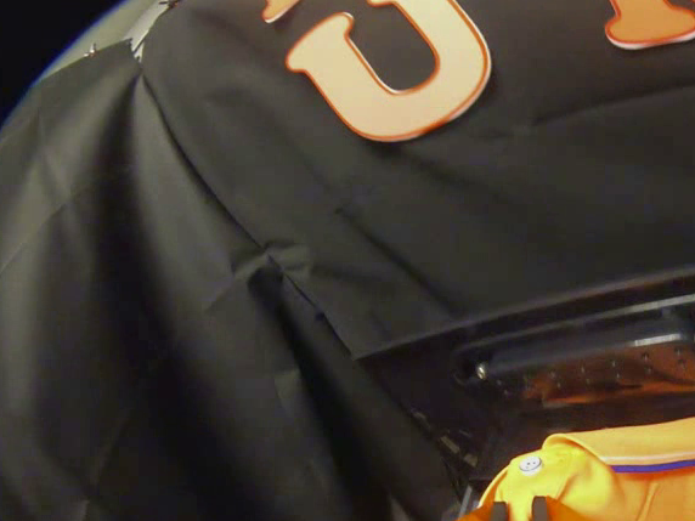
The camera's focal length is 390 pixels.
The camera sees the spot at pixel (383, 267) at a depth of 76 centimeters.
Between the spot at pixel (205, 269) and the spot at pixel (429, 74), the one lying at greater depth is the spot at pixel (205, 269).
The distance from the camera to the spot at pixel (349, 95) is 58 centimeters.
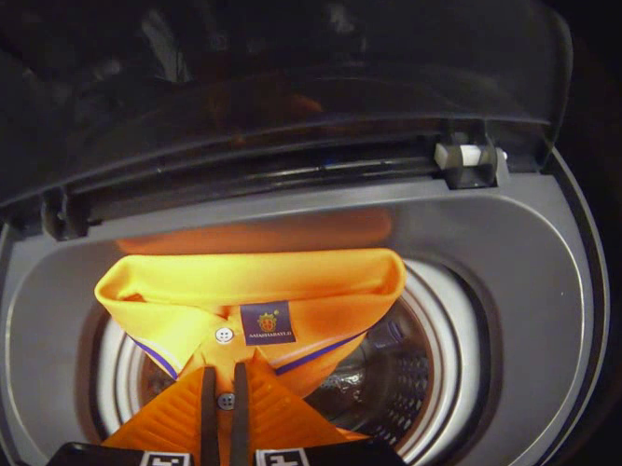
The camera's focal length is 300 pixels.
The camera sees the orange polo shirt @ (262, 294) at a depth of 15 centimeters.
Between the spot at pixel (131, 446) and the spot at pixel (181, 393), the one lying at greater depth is the spot at pixel (181, 393).
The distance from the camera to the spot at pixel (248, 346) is 14 centimeters.
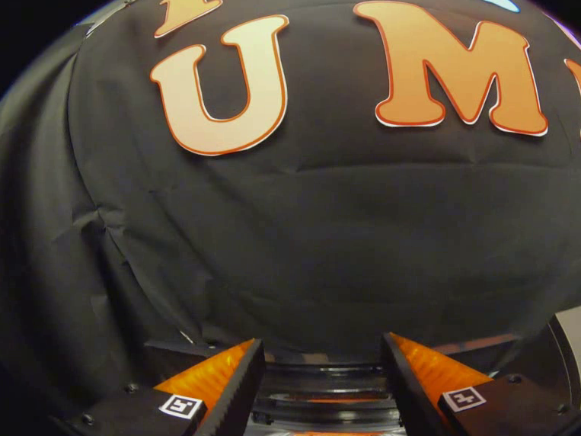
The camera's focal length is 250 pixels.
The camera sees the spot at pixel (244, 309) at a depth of 70 centimeters.
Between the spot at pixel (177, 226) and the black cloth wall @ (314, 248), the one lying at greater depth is the spot at pixel (177, 226).
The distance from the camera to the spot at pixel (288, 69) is 35 centimeters.
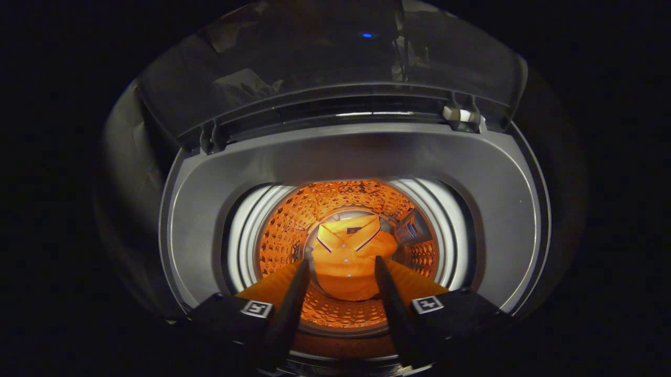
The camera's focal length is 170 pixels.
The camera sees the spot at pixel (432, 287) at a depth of 7 centimeters.
